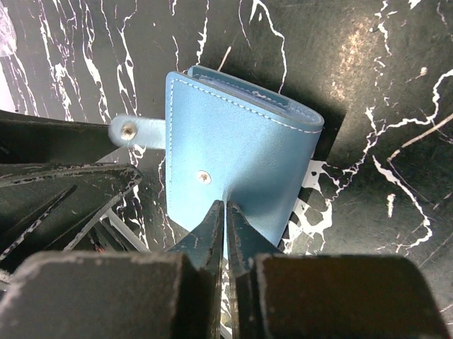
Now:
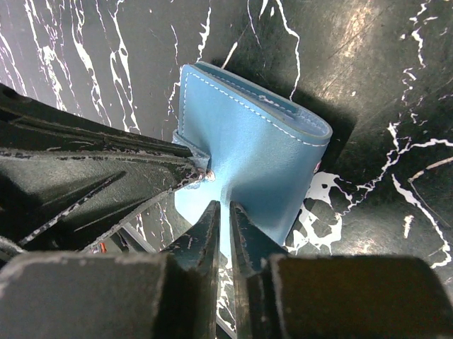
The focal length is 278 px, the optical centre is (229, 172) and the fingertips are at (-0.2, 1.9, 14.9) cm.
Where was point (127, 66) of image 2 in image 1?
[133, 76]
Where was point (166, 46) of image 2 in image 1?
[168, 55]
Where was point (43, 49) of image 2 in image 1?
[55, 67]
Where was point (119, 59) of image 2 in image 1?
[125, 70]
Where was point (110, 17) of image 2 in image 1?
[118, 32]
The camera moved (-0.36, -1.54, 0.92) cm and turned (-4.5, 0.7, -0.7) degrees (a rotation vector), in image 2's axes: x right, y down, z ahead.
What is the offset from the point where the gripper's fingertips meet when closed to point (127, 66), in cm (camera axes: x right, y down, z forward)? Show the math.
In image 1: (133, 76)
Lens distortion: small
Without the rotation = (133, 76) rotated by (4.5, -0.7, 0.7) degrees = (127, 49)
Parallax in y = 49 - 66 = -17 px
Pixels from centre = 49 - 172 = -123 px
Depth = (focal length * move down - pixels from centre * move ahead) / parallax = (278 * (-1.54) - (-123) * 0.92) / (-17) = (-428.12 - (-113.16)) / (-17) = -314.96 / (-17) = 18.5 cm
Right of the camera = (x - centre x) * depth / focal length = (127 - 229) * 18.5 / 278 = -6.8 cm
Down from the camera = (y - centre y) * depth / focal length = (66 - 172) * 18.5 / 278 = -7.1 cm
Offset = (right, down, depth) - fingertips = (-6.8, -7.1, 18.5) - (-0.2, 1.9, 14.9) = (-6.6, -9.0, 3.6) cm
Between the fingers? no
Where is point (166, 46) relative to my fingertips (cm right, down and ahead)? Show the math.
In image 1: (168, 55)
Lens distortion: small
Without the rotation = (168, 55) rotated by (4.5, -0.7, 0.7) degrees = (164, 27)
Parallax in y = 27 - 46 = -19 px
Pixels from centre = 27 - 172 = -145 px
Depth = (focal length * move down - pixels from centre * move ahead) / parallax = (278 * (-1.54) - (-145) * 0.92) / (-19) = (-428.12 - (-133.4)) / (-19) = -294.72 / (-19) = 15.5 cm
Right of the camera = (x - centre x) * depth / focal length = (166 - 229) * 15.5 / 278 = -3.5 cm
Down from the camera = (y - centre y) * depth / focal length = (46 - 172) * 15.5 / 278 = -7.0 cm
Offset = (right, down, depth) - fingertips = (-3.5, -7.0, 15.5) - (-0.2, 1.9, 14.9) = (-3.3, -8.9, 0.6) cm
Between the fingers? no
